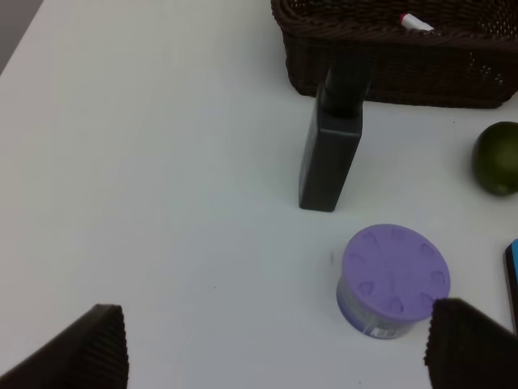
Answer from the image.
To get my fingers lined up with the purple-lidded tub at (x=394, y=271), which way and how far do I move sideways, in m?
0.091 metres to the right or so.
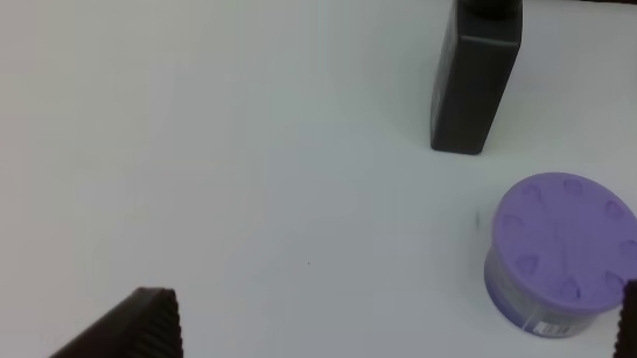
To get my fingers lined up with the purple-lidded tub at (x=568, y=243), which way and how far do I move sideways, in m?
0.091 metres to the right or so.
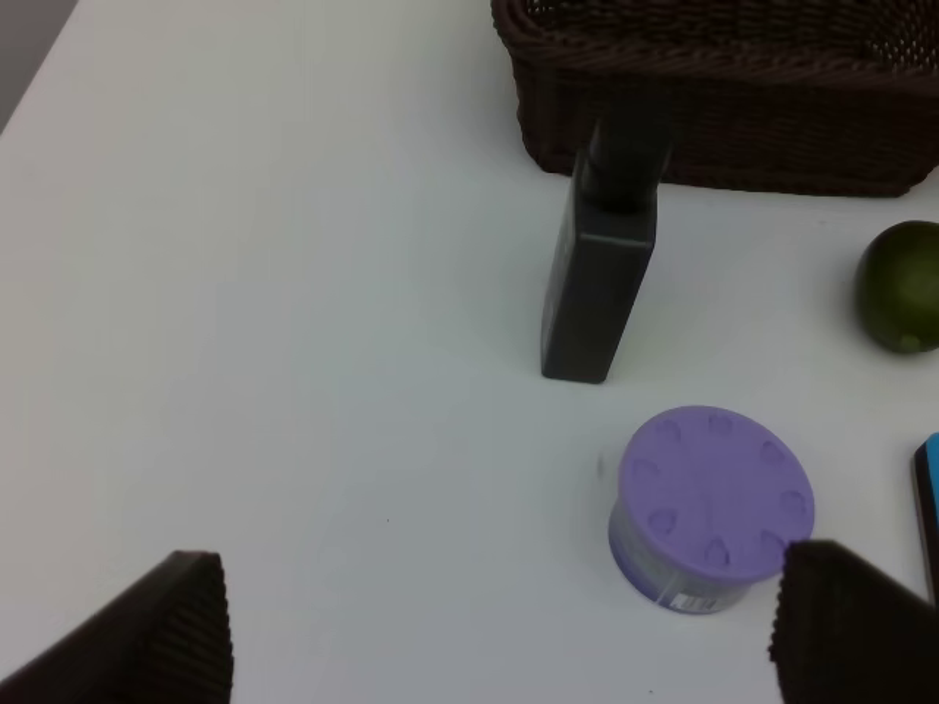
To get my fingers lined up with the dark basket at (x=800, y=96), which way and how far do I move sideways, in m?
0.162 metres to the right or so.
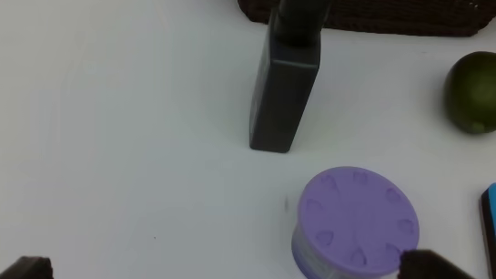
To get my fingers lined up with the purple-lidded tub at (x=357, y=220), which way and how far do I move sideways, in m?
0.091 metres to the right or so.
